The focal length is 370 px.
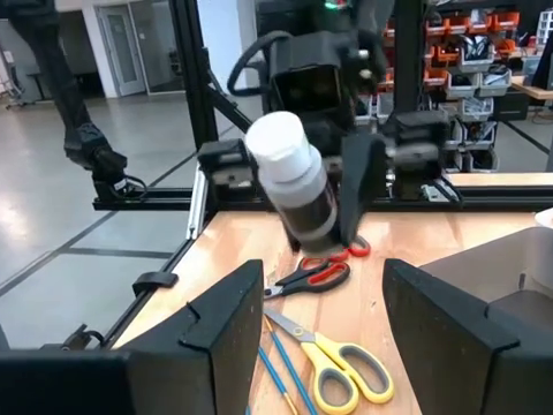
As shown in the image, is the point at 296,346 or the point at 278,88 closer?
the point at 278,88

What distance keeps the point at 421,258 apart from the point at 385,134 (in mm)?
302

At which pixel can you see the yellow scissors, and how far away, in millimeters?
(336, 360), 368 millimeters

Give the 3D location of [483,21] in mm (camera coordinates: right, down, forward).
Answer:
(1049, -944, 1853)

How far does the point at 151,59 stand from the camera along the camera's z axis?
18.064ft

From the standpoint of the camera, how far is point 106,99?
5.747 m

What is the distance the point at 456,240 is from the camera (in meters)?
0.558

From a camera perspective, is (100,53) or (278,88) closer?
(278,88)

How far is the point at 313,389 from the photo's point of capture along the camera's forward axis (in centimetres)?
34.4

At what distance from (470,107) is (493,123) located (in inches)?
6.70

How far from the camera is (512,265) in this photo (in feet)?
1.399

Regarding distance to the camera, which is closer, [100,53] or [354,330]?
[354,330]

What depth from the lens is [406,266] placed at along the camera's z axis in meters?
0.096

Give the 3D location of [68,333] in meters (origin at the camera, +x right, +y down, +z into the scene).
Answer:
(-0.967, 0.587, 1.738)

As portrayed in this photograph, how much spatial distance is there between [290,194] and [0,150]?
19.599 feet

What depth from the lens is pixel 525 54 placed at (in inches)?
78.23

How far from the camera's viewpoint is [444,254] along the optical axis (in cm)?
53.0

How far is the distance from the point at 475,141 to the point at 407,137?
2120 millimetres
